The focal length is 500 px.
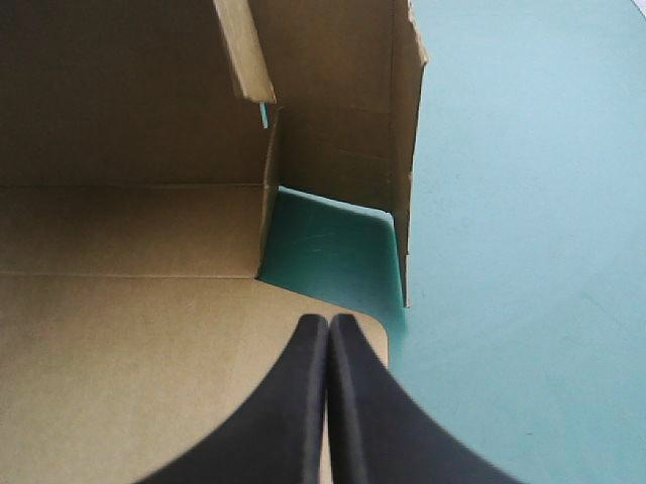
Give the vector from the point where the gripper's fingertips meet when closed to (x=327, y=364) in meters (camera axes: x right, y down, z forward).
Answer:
(0.000, -0.004, -0.025)

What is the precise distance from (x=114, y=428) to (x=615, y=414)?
29.0cm

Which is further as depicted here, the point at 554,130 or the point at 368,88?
the point at 554,130

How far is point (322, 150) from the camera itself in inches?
13.78

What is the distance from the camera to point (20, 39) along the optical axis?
282 mm

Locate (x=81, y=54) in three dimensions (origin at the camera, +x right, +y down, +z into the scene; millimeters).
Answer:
(-140, -95, 293)

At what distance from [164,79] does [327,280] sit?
0.17m

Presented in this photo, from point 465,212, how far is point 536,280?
7.6 cm

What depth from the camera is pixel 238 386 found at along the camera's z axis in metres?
0.31

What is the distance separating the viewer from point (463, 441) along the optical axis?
0.932 feet

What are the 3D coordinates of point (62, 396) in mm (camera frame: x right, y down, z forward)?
(-159, 109, 308)

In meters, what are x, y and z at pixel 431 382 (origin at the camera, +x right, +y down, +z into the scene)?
(0.067, 0.101, 0.307)

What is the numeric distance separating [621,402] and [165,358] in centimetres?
27.8

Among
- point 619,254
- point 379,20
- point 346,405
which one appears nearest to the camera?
point 346,405

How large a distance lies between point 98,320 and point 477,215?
290 millimetres

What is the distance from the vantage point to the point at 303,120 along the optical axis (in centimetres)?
33.1

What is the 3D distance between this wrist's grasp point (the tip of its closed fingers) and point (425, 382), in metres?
0.21

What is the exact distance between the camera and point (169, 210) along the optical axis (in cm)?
40.5

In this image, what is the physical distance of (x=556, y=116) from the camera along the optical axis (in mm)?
476

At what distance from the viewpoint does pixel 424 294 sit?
34.9 cm

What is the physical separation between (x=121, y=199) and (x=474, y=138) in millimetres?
315

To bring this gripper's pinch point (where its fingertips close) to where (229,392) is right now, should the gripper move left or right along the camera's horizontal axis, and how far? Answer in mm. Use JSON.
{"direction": "left", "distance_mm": 58}

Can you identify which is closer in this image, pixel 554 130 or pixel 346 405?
pixel 346 405

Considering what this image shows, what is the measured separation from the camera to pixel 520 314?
33.6 centimetres

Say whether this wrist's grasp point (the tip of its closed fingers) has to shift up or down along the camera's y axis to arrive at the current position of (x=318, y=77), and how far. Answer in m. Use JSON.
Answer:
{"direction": "up", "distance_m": 0.116}

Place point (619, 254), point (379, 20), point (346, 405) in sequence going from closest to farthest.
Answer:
1. point (346, 405)
2. point (379, 20)
3. point (619, 254)
